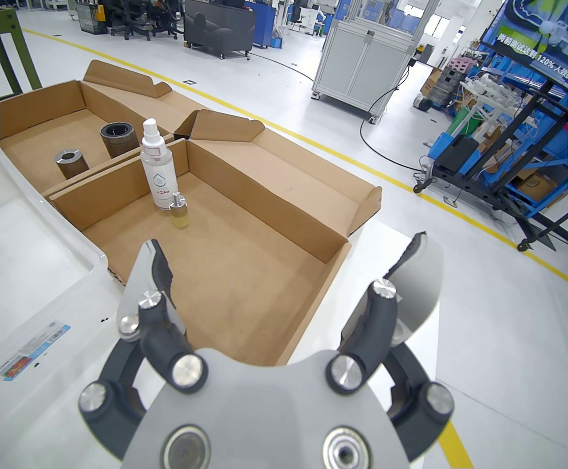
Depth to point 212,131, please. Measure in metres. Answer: 0.412 m
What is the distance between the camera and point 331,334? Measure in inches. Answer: 11.1 in
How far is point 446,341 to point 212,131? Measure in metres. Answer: 1.328 m
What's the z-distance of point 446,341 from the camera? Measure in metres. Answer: 0.966 m
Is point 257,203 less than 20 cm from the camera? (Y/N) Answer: N
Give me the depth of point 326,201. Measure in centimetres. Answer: 39.0 cm
